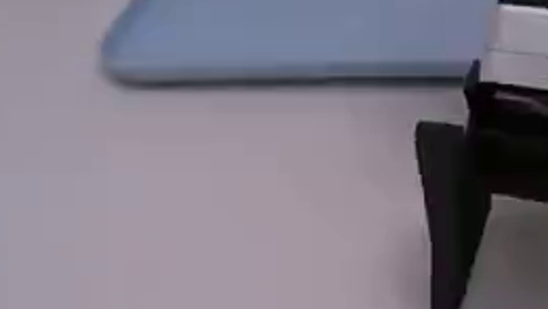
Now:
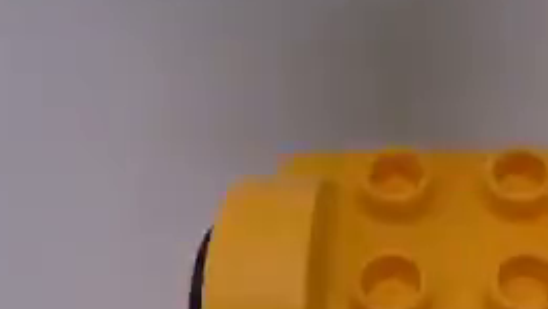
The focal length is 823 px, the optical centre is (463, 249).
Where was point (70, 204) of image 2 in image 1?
out of view
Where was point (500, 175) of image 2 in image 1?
out of view
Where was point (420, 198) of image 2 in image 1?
out of view
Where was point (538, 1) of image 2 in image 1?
out of view
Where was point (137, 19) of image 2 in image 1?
out of view
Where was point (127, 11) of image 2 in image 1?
out of view
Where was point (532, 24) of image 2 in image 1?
out of view
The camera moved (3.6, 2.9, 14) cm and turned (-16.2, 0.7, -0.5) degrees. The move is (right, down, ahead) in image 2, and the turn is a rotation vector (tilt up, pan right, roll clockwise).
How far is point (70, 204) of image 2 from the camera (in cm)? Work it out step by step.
In image 1: out of view, so can't triangulate
Depth ≈ 13.2 cm
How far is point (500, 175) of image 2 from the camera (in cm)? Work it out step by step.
In image 1: out of view, so can't triangulate
Depth ≈ 10.2 cm
